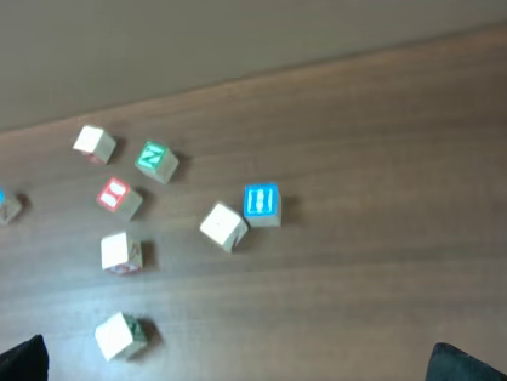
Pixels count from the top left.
Compared with 2.5 centimetres, is the green-faced cube located at [157, 161] narrower? Answer yes or no.
no
Does the green-faced cube located at [157, 161] have to move left or right to be centred horizontally in the picture?
right
